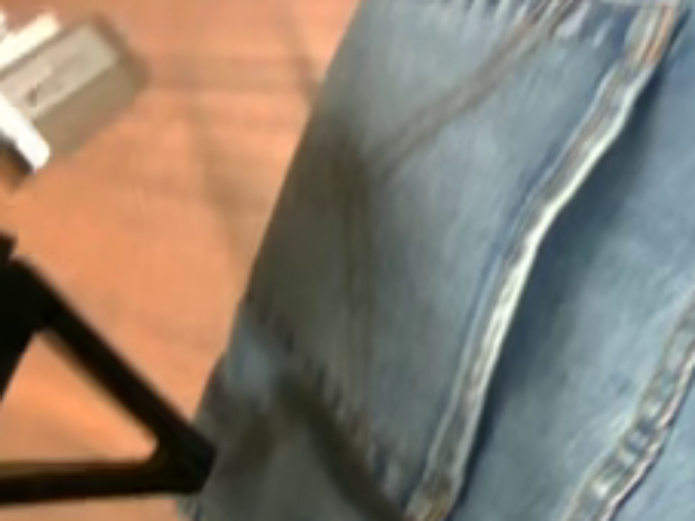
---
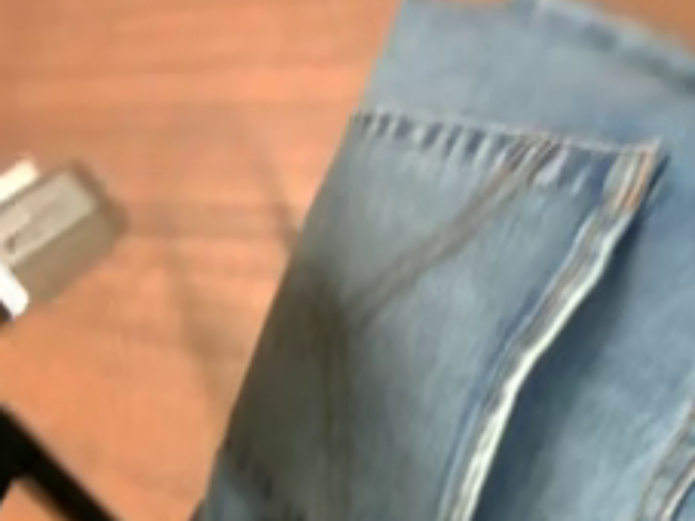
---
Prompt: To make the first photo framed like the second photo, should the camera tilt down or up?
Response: up

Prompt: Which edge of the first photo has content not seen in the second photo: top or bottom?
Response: bottom

